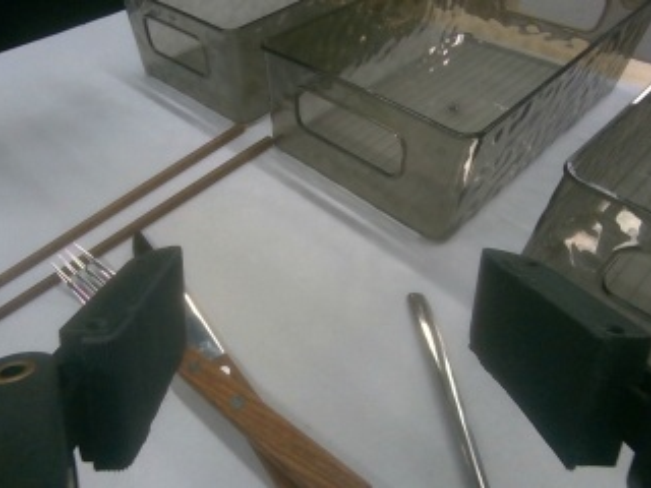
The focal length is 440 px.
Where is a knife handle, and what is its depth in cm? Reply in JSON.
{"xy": [312, 464], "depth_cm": 16.3}
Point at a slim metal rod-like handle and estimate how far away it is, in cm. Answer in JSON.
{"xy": [420, 306], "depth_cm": 23.1}
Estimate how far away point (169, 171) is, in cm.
31.3
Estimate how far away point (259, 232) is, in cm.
27.5
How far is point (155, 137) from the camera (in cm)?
35.0
